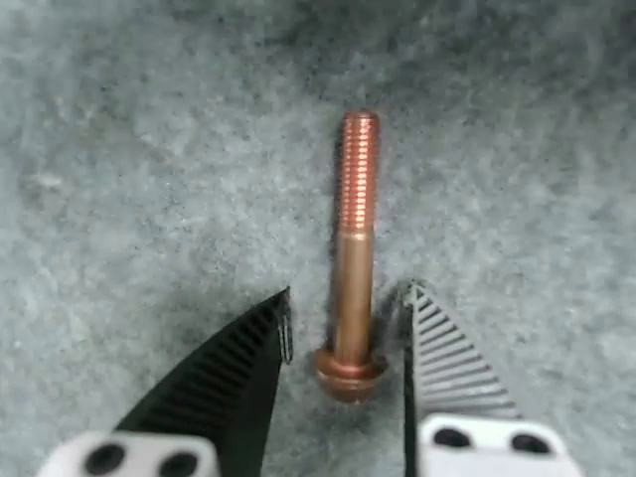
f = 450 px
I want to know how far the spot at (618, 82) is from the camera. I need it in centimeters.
10.5
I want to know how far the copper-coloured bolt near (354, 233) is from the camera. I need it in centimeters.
12.1
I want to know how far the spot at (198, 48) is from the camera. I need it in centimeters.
12.7
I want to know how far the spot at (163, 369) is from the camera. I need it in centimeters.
16.0
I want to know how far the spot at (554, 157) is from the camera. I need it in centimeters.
11.3
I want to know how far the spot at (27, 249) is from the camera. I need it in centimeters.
16.0
